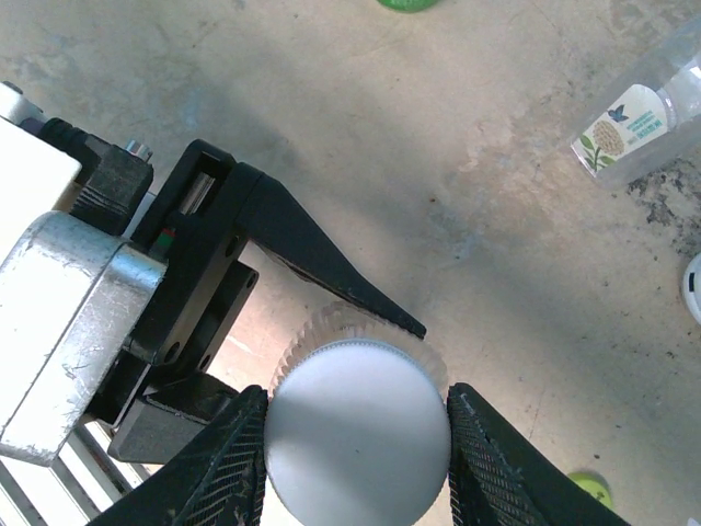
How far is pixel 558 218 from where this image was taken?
30.5 centimetres

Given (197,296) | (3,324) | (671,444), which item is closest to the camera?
(3,324)

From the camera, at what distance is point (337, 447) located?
0.087 metres

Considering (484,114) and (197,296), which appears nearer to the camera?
(197,296)

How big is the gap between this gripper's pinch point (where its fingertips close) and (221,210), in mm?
78

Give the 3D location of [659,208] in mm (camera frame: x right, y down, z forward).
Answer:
(223, -37, 306)

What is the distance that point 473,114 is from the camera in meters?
0.318

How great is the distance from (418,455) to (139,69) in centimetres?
35.0

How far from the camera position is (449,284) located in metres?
0.297

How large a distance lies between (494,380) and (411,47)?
0.828 feet

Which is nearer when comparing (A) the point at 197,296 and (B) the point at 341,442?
(B) the point at 341,442

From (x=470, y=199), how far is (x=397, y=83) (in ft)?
0.343

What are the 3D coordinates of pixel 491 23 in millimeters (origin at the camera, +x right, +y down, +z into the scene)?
(109, -184, 331)

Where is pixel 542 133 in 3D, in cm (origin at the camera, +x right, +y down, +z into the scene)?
(14.2, -9.4, 31.6)

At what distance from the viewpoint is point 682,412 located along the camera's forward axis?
0.924 feet

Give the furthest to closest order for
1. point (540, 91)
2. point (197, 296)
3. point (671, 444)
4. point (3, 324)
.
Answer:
point (540, 91) → point (671, 444) → point (197, 296) → point (3, 324)

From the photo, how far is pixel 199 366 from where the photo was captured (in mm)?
181

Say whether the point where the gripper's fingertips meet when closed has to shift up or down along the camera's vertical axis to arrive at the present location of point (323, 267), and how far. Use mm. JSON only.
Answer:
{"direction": "up", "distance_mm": 30}

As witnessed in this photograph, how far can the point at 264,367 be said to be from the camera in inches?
11.33

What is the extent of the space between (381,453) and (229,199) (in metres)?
0.091

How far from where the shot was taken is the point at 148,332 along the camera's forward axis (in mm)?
130

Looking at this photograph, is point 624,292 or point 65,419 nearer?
point 65,419

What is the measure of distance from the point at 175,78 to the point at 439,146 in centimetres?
20.6

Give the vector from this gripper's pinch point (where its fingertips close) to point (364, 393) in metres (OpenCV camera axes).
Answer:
(0.001, -0.005, -0.007)

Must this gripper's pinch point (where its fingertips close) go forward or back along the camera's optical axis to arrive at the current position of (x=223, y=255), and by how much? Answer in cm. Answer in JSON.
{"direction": "forward", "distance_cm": 5.1}

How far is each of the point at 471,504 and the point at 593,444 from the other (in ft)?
0.832

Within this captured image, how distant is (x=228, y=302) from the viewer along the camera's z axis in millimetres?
181
